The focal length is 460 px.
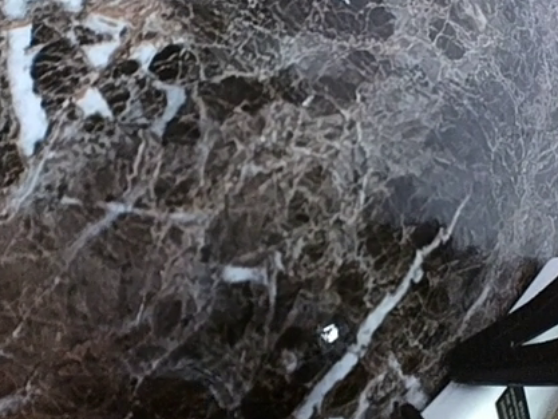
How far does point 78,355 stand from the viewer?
0.274ft

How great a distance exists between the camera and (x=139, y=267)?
3.59 inches

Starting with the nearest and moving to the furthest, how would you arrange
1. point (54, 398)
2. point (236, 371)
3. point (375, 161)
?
point (54, 398), point (236, 371), point (375, 161)

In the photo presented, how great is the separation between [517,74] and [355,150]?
10.3 cm

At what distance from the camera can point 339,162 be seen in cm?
11.8

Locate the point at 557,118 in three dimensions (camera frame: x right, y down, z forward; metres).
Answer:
(0.134, -0.043, 0.191)

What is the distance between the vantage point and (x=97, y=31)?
86 millimetres

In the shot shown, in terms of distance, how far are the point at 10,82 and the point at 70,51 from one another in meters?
0.01

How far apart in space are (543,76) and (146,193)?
18.7 centimetres

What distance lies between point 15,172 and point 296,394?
8.3 centimetres

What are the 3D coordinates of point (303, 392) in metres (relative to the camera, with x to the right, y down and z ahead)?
(0.006, 0.047, 0.111)

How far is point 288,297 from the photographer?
0.11 metres

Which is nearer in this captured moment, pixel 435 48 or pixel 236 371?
pixel 236 371

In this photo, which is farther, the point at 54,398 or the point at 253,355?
the point at 253,355

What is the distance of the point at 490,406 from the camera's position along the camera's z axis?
126mm

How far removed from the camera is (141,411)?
90 mm

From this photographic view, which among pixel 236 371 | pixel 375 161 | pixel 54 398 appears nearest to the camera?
pixel 54 398

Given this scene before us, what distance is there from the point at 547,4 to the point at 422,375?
0.20 metres

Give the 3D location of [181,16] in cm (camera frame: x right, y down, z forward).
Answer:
(-2.3, -4.3, 9.6)

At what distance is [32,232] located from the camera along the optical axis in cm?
8.0

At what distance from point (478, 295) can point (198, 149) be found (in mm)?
111

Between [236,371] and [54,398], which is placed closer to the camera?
[54,398]

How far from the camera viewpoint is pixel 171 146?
0.312ft
